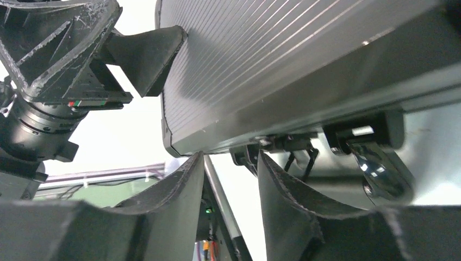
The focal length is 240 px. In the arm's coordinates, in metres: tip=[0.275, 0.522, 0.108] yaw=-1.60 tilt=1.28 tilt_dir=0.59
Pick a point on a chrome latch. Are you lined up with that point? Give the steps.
Chrome latch: pixel (381, 168)
Going straight down, the gripper lands at: (283, 154)
Offset right in the picture ~ 0.059 m
Offset up in the picture ~ -0.004 m
Picture right, in the arm's axes = (cos(yaw), sin(yaw)) = (cos(-1.60), sin(-1.60)) = (-0.029, -1.000)
Picture up, in the arm's axes = (-sin(yaw), cos(yaw)) = (1.000, -0.029)
Move = offset right * picture right + offset up * picture up = 0.059 * (-0.029, -1.000) + (-0.004) * (1.000, -0.029) = (-0.006, -0.059) m
Target = tip + move = (0.275, 0.522) + (-0.006, -0.059) = (0.269, 0.463) m
Length of the move = sqrt((-0.006)**2 + (-0.059)**2) = 0.059 m
Lined up (within 0.02 m)? 0.059 >= 0.02, so no
